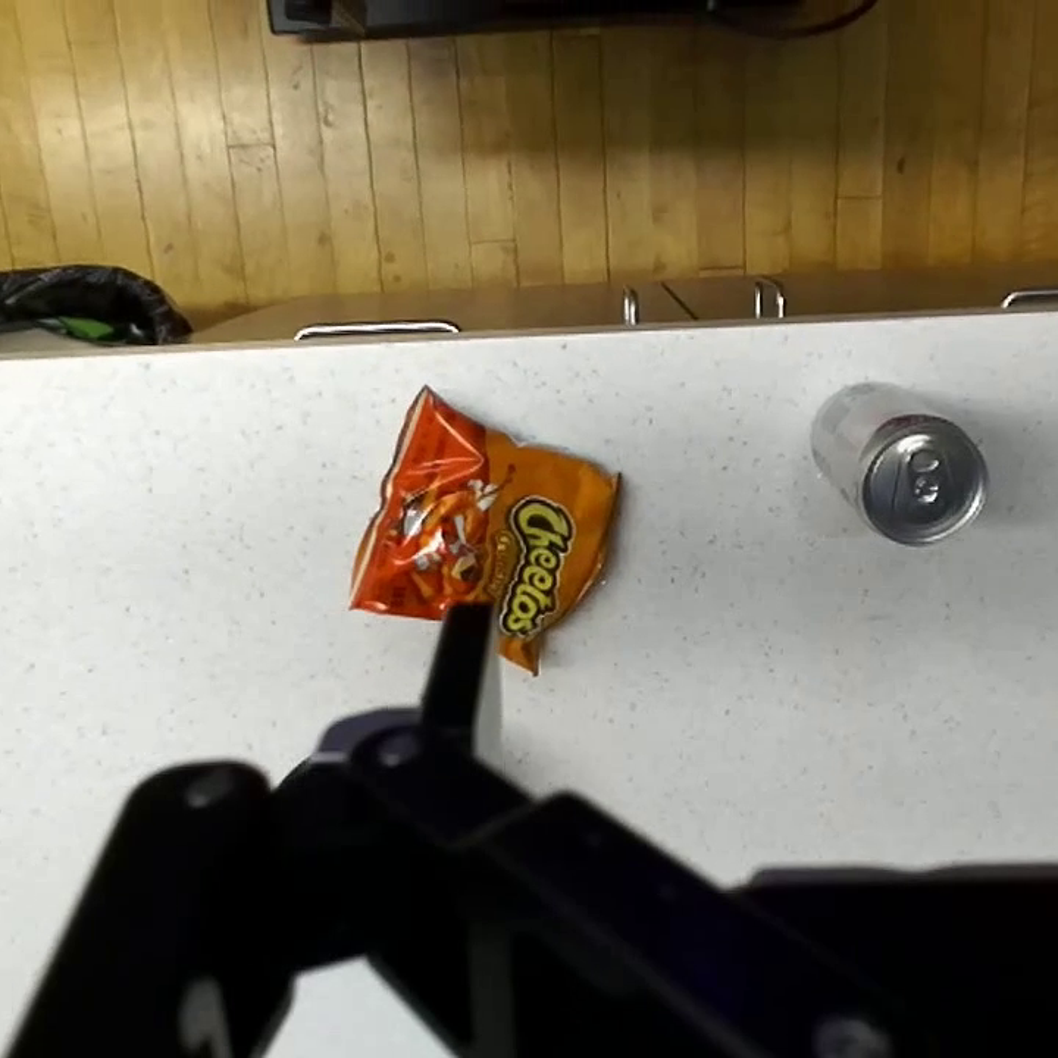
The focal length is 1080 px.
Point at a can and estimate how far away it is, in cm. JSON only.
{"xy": [900, 457], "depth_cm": 45.9}
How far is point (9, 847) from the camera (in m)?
0.61
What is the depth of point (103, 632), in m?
0.58
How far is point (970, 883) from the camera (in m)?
0.10
